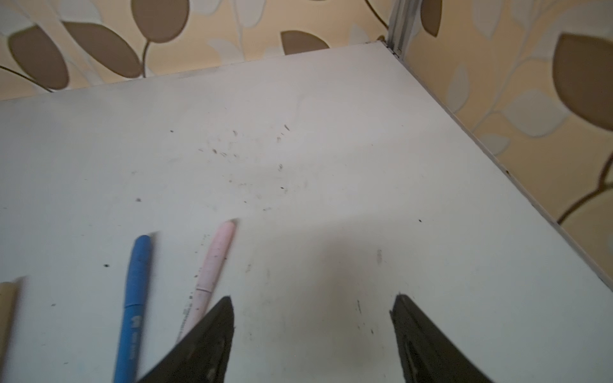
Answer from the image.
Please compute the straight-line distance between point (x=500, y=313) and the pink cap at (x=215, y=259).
23.7cm
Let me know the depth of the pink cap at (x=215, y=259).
19.4cm
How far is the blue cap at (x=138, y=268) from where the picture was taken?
18.4cm
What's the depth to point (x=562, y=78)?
23.1cm
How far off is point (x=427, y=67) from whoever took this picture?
41.8cm
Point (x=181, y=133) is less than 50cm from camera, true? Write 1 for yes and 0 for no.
1
